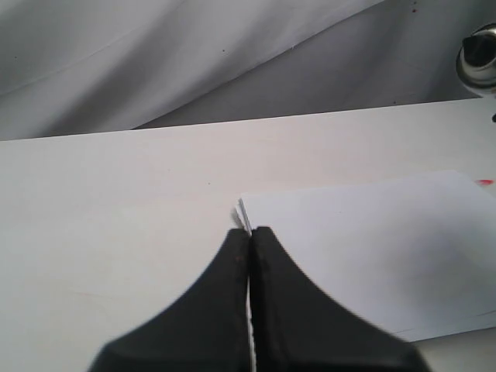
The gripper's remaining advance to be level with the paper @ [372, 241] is 0.263 meters.
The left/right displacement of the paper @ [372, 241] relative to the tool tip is 0.135 meters right.
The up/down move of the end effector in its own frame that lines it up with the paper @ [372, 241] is 0.149 meters down.
